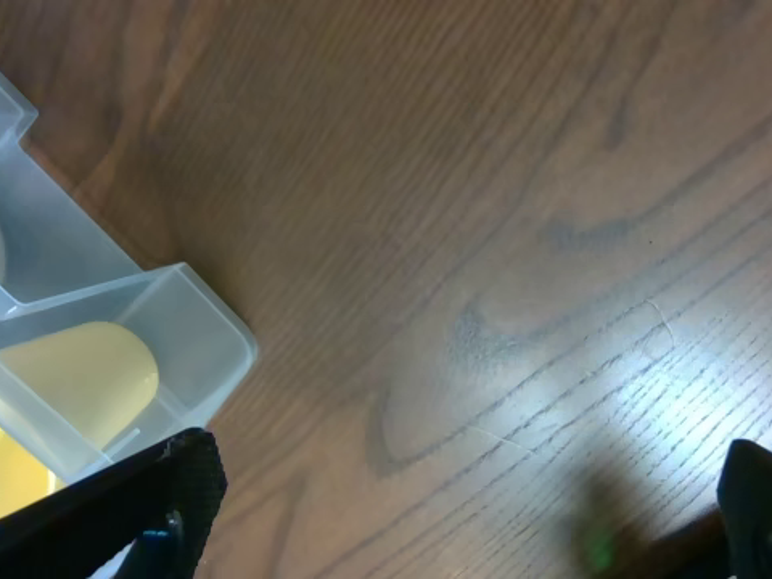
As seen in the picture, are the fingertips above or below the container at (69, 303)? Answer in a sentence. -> In the picture, the fingertips are below the container at (69, 303).
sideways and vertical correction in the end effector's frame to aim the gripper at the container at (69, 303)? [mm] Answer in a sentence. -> Go 226 millimetres to the left and 60 millimetres down.
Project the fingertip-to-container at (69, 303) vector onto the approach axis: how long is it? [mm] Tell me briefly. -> About 191 millimetres, forward only.
